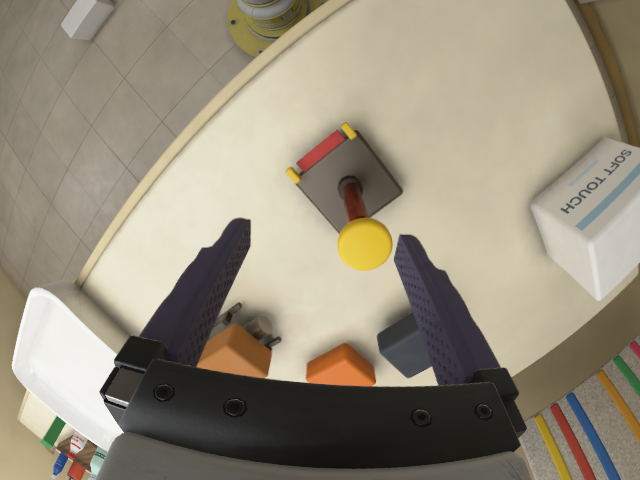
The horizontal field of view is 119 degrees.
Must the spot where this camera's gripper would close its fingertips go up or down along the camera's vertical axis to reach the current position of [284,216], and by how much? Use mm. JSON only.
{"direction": "up", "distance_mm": 34}

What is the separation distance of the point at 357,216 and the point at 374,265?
51mm

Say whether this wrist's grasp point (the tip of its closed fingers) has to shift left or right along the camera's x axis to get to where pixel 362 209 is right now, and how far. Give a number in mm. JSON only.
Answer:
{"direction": "right", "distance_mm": 38}

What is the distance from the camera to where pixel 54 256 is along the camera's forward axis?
1.547 meters

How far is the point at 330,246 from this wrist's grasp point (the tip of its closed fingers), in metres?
0.297

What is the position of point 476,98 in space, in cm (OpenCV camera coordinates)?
(22.0, -19.9, 36.2)

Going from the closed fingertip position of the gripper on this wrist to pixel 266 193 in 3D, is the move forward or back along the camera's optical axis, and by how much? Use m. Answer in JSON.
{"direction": "forward", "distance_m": 0.262}

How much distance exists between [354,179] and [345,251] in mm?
163

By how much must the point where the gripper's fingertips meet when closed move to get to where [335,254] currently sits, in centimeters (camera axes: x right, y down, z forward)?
(2.1, 2.2, 30.2)

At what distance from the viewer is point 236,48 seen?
1084 millimetres

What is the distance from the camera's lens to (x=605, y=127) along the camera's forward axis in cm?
35.5

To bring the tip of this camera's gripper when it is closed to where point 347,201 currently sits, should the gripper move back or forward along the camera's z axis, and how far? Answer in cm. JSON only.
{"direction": "forward", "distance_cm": 15.5}

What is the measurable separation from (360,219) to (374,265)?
0.040 m

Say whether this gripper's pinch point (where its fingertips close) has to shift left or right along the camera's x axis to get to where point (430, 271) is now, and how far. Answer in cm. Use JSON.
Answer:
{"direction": "right", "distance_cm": 4.6}

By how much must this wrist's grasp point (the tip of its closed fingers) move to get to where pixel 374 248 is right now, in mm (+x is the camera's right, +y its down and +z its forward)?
(40, 7, 70)

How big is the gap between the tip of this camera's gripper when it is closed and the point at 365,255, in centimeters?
8.1

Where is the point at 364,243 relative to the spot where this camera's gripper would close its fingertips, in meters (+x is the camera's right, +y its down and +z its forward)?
(0.032, 0.003, 0.068)

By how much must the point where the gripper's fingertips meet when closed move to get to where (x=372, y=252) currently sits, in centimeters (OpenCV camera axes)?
(3.9, 1.0, 7.1)

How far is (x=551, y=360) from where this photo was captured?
45.17 inches

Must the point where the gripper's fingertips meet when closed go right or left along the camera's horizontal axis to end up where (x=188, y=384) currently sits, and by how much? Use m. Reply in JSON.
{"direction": "left", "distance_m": 0.029}
